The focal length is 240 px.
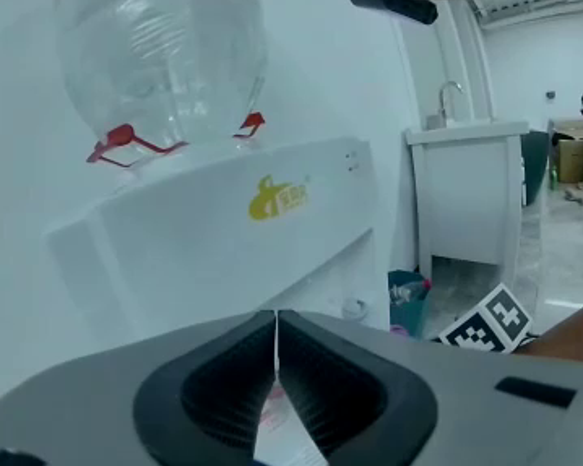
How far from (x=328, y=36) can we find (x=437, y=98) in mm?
1119

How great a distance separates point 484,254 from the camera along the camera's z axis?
1.071 metres

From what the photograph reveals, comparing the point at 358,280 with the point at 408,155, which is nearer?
the point at 358,280

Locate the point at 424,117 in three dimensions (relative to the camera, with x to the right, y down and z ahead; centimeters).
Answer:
(77.8, -63.2, 121.4)

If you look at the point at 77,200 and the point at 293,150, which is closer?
the point at 293,150

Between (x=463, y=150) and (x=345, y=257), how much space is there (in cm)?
102.4

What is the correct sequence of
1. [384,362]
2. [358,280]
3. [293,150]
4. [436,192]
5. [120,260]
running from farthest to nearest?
[436,192]
[358,280]
[293,150]
[120,260]
[384,362]

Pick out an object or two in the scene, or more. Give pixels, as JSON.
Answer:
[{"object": "white water dispenser", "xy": [241, 234]}]

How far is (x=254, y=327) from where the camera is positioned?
0.322ft

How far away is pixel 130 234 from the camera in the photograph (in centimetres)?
12.2

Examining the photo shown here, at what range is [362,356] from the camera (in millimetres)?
77

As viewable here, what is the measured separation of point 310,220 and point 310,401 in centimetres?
14.4

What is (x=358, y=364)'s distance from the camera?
0.072 meters

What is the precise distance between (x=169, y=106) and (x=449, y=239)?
1.344 meters

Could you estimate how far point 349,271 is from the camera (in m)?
0.287

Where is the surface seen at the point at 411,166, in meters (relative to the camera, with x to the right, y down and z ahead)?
(0.606, -0.316, 1.134)

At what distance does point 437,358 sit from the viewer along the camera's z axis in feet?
0.237

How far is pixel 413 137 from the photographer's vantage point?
1.033m
